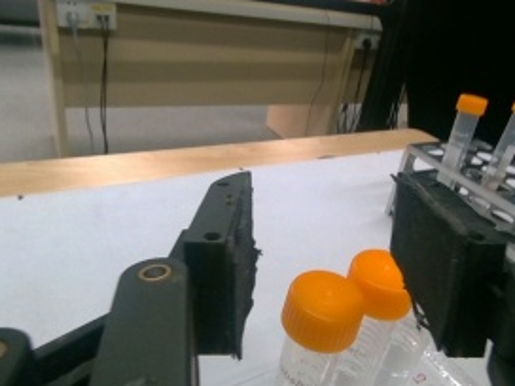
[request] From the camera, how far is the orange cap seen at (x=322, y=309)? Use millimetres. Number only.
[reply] 104
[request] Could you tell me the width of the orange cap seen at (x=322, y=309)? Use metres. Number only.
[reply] 0.020
